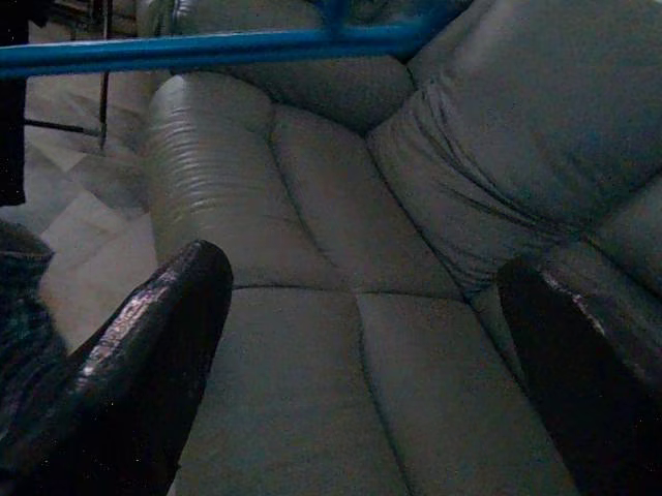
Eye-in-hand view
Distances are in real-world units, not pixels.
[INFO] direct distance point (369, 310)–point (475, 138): 420 mm.
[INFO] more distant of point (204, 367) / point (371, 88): Point (371, 88).
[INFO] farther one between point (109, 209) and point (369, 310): Point (109, 209).
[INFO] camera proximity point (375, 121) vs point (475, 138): Point (475, 138).
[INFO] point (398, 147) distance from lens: 903 mm.
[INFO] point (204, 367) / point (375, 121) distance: 987 mm.
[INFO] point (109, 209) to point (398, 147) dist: 739 mm.
